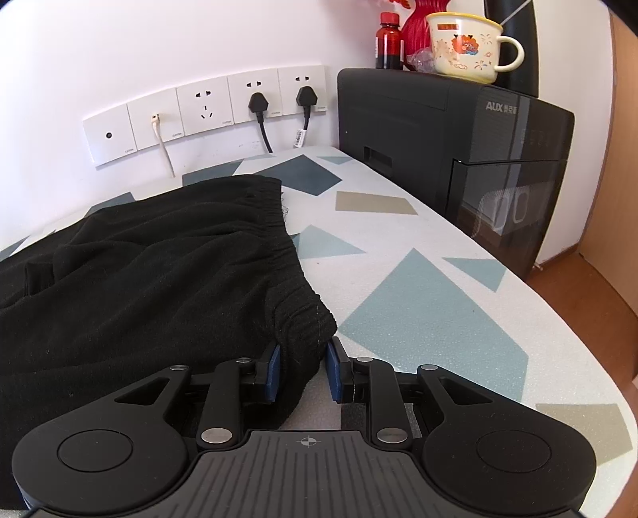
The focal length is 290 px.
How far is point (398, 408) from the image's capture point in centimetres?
6.7

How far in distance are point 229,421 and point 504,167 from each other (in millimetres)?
371

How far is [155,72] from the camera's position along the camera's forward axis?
0.352 m

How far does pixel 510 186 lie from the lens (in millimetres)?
304

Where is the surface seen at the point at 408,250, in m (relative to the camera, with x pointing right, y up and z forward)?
(0.090, 0.023, 0.245)

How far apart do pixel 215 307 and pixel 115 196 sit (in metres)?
0.425

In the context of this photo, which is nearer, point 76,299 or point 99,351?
point 99,351

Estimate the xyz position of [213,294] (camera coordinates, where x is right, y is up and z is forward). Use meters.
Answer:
(-0.055, -0.010, 0.175)

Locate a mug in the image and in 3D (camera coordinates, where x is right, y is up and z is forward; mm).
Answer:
[466,48], at (183, 258, 222)

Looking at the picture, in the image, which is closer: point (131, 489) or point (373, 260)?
point (131, 489)

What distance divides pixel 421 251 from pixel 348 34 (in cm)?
45.0

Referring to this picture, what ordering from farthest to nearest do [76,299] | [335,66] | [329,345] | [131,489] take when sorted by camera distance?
[335,66] → [76,299] → [329,345] → [131,489]

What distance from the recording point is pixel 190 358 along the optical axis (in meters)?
0.144

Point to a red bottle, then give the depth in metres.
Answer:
[388,40], 0.334 metres

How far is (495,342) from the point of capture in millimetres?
163

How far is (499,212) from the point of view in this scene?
0.326 meters

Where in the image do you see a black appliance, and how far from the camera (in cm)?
(458, 139), 25.4 cm

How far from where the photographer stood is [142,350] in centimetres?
14.9

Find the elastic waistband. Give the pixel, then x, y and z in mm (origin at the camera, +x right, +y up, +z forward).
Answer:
(278, 222), at (-20, 44, 241)

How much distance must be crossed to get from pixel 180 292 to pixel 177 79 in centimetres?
40.2

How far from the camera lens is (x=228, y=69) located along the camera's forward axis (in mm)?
393
